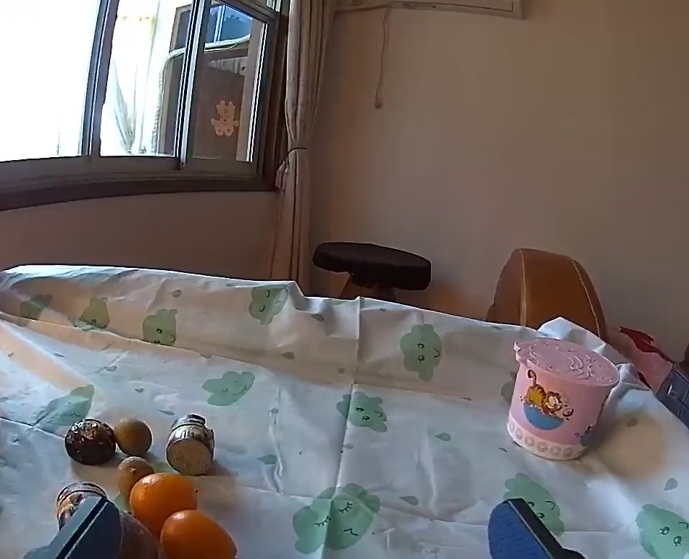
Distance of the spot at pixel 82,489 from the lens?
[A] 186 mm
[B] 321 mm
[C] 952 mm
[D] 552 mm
[A] 186 mm
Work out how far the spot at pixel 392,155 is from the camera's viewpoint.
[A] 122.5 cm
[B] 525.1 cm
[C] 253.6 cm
[C] 253.6 cm
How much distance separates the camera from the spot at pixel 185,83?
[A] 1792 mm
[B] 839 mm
[A] 1792 mm
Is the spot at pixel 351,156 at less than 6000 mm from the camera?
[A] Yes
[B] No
[A] Yes
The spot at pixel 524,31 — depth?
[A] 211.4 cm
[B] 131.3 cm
[A] 211.4 cm
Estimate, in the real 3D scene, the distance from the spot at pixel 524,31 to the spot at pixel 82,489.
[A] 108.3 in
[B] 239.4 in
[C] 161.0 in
[A] 108.3 in
